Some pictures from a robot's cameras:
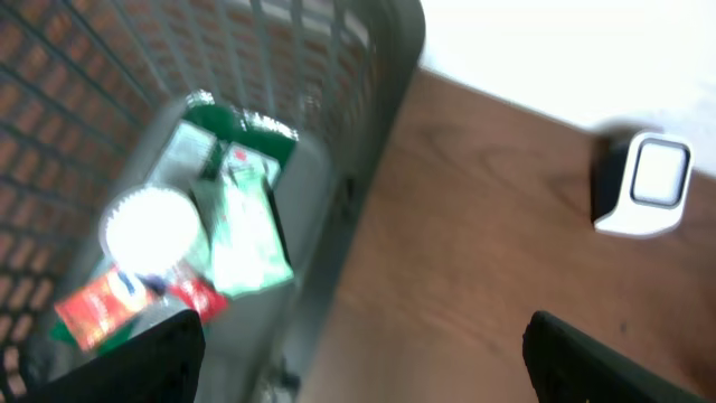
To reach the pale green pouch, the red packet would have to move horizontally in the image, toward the right.
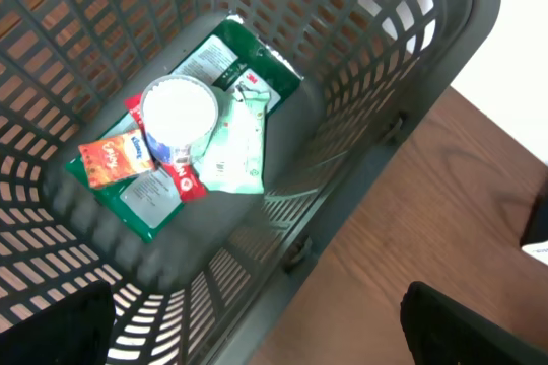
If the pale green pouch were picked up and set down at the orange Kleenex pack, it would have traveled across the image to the left.
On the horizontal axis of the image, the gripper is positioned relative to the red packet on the right.
